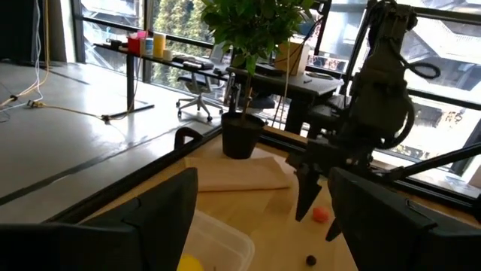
Give me the in-plane correction for aiming the gripper at the tiny dark round berry at pixel (311, 258). Use inches. Tell me briefly. -> Correction is 3.9 inches right and 10.1 inches down.
